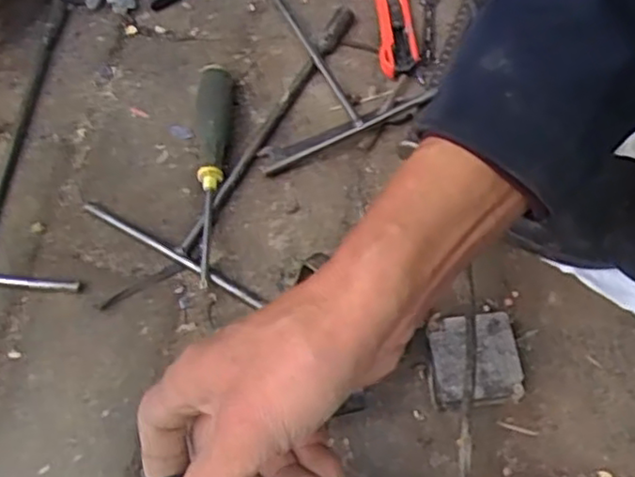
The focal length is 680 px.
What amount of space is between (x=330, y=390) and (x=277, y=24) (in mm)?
489

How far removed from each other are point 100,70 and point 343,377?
0.49 metres

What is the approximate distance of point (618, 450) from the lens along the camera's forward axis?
484mm

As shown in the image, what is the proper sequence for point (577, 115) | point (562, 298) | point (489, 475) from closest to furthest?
1. point (577, 115)
2. point (489, 475)
3. point (562, 298)

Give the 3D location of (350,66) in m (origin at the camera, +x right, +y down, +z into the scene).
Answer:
(0.032, -0.165, 0.645)

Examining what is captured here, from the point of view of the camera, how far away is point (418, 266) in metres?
0.28

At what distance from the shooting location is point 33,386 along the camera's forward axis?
504mm

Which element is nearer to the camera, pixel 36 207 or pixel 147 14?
pixel 36 207

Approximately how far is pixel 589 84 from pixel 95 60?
0.52m

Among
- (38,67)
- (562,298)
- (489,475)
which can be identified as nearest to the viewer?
(489,475)

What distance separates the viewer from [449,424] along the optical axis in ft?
1.61

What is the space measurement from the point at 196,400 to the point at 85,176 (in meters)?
0.36

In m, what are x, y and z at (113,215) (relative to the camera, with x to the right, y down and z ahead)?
(-0.173, -0.019, 0.572)

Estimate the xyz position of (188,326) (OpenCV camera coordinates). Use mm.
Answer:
(-100, 68, 525)

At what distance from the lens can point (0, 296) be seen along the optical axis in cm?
53.5

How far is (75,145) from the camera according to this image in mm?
615

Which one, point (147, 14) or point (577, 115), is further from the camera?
point (147, 14)

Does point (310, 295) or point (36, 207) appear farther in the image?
point (36, 207)

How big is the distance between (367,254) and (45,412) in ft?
1.10

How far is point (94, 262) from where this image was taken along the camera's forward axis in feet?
1.83

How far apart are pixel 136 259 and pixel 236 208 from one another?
0.301ft

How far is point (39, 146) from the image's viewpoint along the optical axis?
2.005ft

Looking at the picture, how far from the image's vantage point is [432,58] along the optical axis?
642 millimetres
